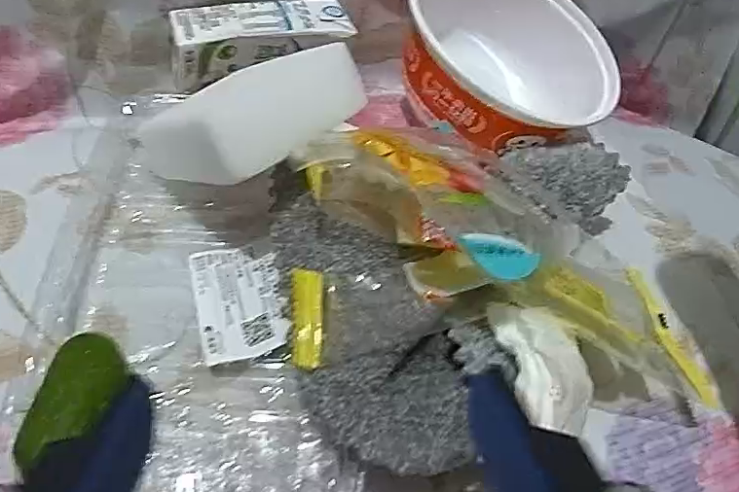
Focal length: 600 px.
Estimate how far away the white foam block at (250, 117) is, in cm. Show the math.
True size ≈ 4.0 cm
Opposite edges: (229, 74), (275, 167)
Size in pixels = √((275 - 229)² + (167 - 74)²) = 104 px
Depth = focal length × true size / size in pixels = 600 × 4.0 / 104 = 23.1 cm
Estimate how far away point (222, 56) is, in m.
0.341
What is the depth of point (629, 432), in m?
0.243
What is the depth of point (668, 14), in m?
0.401
